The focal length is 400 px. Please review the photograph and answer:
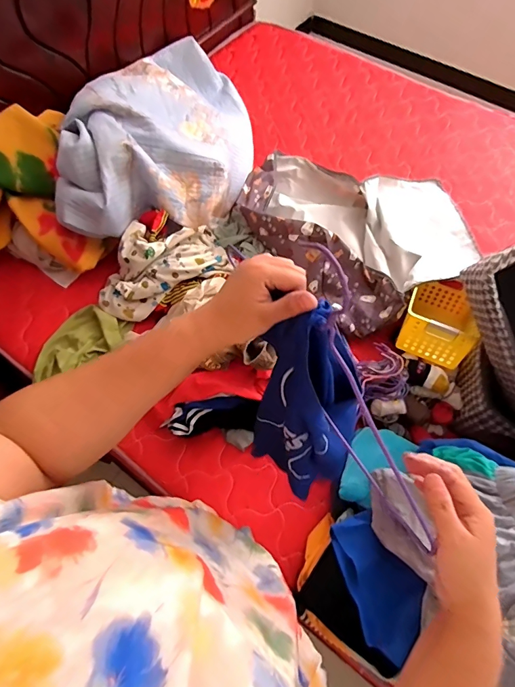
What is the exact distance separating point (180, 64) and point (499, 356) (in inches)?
56.65

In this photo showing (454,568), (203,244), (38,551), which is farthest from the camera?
(203,244)

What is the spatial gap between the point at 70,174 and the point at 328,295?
0.78 m

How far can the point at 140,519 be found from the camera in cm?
34.2

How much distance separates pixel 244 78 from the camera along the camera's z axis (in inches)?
61.01

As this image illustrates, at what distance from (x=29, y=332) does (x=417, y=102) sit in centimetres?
160.0

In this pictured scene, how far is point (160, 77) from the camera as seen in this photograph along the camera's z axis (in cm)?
125.1

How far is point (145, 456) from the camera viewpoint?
41.04 inches

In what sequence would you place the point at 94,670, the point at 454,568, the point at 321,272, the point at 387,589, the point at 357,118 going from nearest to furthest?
the point at 94,670 → the point at 454,568 → the point at 387,589 → the point at 321,272 → the point at 357,118

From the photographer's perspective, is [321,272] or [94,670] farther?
[321,272]

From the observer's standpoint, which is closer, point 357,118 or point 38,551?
point 38,551

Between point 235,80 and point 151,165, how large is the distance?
2.339 feet

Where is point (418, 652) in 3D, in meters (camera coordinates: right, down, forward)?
(0.145, 0.279, 0.357)

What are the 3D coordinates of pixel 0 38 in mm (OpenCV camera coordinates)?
(-709, -842, 1093)

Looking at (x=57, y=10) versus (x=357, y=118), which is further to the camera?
(x=357, y=118)

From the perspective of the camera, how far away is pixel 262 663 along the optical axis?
277 mm

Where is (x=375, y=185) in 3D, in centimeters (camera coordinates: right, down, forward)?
(36.8, -49.6, 124.2)

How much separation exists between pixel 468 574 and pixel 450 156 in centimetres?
144.5

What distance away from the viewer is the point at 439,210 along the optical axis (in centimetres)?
128.8

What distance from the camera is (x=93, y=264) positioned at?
1202 millimetres

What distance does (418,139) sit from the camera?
4.694ft

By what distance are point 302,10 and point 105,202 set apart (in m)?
1.92

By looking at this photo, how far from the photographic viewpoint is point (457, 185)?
134.7 centimetres
